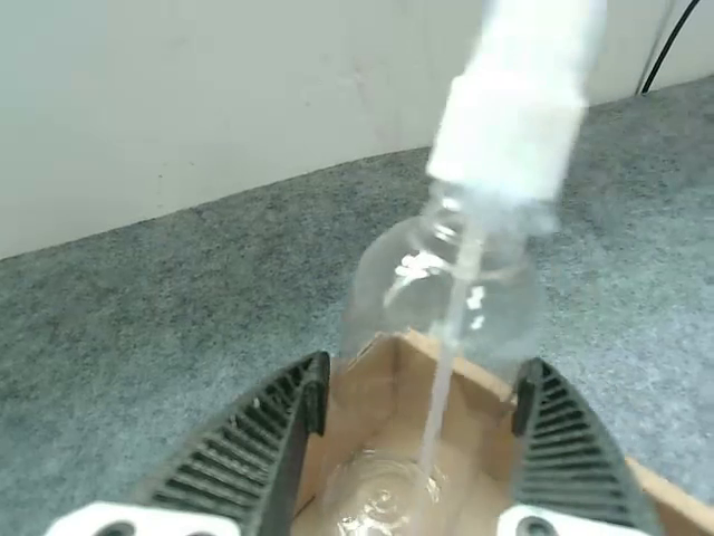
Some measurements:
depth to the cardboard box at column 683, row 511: 114mm
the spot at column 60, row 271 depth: 255mm
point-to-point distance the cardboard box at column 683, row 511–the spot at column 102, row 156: 273mm
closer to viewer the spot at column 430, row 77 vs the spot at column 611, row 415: the spot at column 611, row 415
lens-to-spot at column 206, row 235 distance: 269mm
